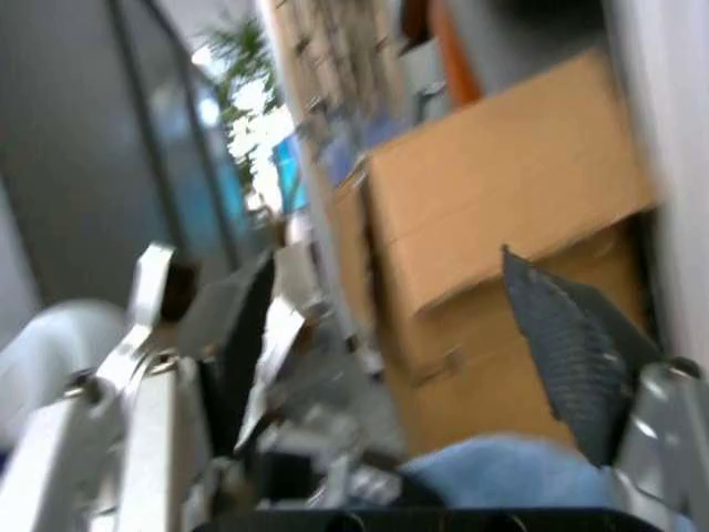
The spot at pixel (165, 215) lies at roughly 45.1 inches from the camera.
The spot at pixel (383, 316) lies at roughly 21.9 inches from the camera.
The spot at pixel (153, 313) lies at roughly 10.2 inches from the camera.
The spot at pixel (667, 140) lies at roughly 16.0 inches from the camera.
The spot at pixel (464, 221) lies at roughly 18.0 inches from the camera.
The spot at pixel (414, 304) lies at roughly 17.4 inches from the camera.
